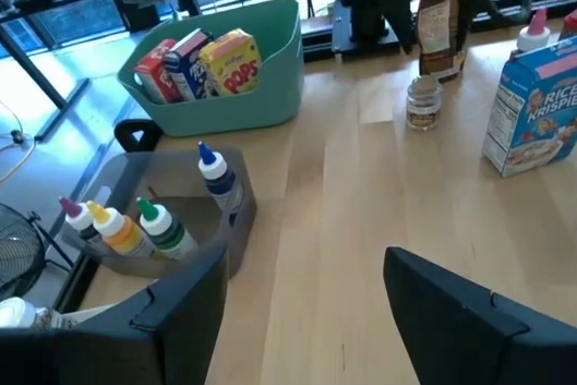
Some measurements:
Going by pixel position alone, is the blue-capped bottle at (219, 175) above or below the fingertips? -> Above
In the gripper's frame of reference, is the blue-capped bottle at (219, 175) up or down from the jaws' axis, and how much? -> Down 1.9in
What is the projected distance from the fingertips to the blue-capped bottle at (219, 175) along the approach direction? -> 10.6in
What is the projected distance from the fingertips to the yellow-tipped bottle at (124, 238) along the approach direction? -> 9.4in
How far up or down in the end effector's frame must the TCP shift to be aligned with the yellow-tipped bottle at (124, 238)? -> Down 4.3in
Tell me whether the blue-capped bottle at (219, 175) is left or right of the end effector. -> Left
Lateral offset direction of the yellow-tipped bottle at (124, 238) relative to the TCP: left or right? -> Left
